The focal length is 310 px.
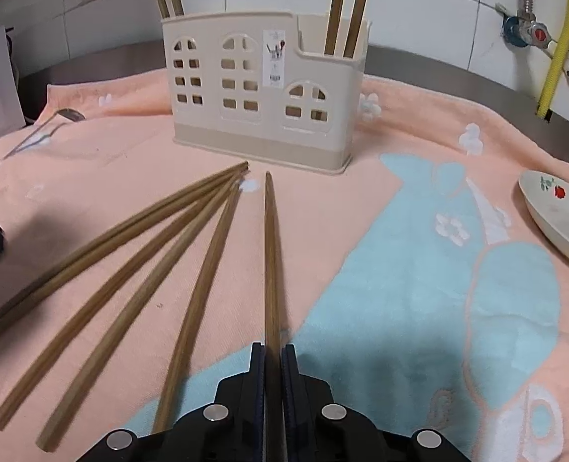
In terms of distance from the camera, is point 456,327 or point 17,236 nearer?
point 456,327

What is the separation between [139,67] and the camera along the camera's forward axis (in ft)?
1.299

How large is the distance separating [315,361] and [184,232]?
11.9 centimetres

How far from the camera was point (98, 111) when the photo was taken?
41.0 centimetres

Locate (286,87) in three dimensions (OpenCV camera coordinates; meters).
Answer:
(0.003, -0.121, 0.240)

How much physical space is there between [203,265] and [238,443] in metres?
0.122

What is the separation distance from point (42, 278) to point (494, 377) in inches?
11.19

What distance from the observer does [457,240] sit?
0.714ft

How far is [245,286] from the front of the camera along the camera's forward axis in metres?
0.170

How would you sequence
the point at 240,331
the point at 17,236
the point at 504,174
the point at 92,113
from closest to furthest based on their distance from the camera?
the point at 240,331, the point at 17,236, the point at 504,174, the point at 92,113

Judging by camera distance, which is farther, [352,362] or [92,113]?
[92,113]

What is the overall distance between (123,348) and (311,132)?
0.717 ft

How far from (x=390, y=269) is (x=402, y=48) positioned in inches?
12.39

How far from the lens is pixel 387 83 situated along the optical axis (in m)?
0.340

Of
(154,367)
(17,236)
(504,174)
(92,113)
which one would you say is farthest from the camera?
(92,113)

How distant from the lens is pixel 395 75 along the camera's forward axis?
0.336 metres

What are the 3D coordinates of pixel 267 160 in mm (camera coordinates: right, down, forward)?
(-16, -66, 287)

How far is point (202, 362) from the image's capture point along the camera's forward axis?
0.431 ft

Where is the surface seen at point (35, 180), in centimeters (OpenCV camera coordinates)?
(-27.9, -7.0, 26.6)

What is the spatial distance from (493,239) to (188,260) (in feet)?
0.803

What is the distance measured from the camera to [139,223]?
204mm

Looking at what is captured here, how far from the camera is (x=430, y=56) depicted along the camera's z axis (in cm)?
32.7

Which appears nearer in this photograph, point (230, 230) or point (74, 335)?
point (74, 335)
